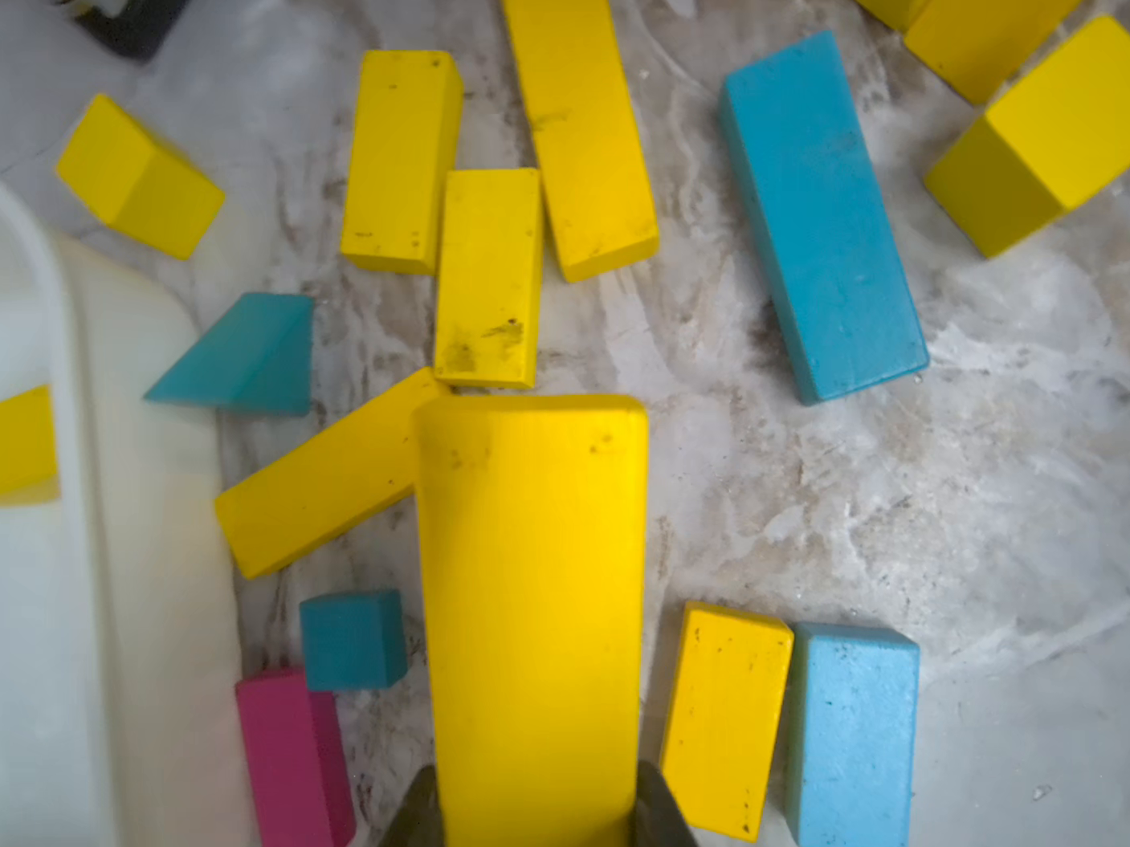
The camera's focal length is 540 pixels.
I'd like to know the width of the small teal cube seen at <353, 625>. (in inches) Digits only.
1.3

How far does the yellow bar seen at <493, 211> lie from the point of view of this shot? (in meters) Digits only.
0.168

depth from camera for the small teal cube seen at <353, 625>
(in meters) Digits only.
0.176

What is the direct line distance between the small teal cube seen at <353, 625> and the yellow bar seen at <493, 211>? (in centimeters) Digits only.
13.1

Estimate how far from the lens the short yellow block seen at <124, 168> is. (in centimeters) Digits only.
17.4

